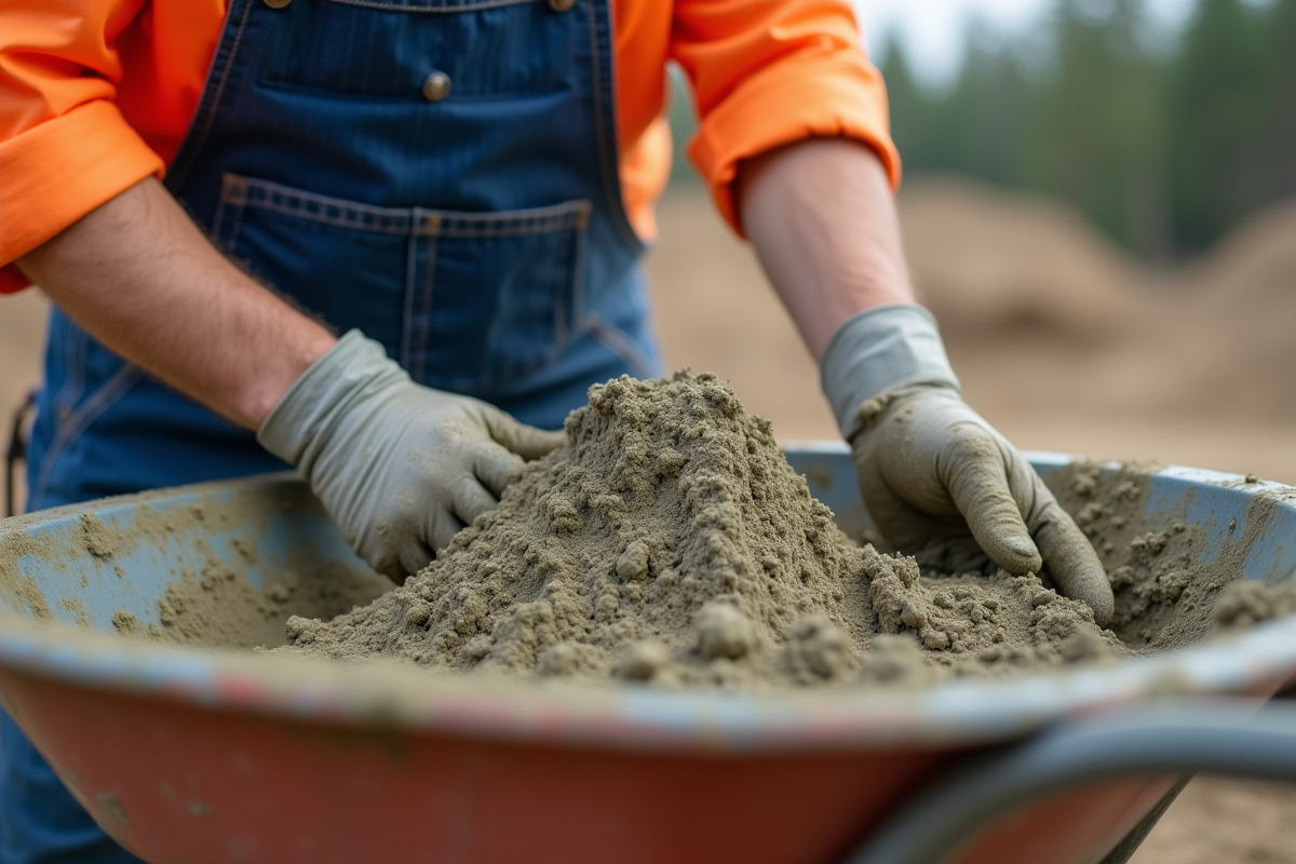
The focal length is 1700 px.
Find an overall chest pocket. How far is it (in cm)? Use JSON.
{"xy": [417, 274], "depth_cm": 104.5}
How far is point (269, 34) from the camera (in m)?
0.956
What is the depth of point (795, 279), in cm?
104.4
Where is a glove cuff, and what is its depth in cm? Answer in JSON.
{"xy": [326, 397], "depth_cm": 91.9}
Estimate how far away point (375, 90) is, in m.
0.996
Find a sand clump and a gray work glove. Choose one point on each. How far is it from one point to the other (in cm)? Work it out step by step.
Sand clump: at (694, 574), depth ≈ 75.3 cm
Gray work glove: at (946, 461), depth ≈ 91.3 cm
Difference across the image ≈ 14.7 cm
Depth difference = 91.3 − 75.3 = 16.0 cm
Distance = √(difference across the image² + depth difference²) = √(14.7² + 16.0²) = 21.7 cm
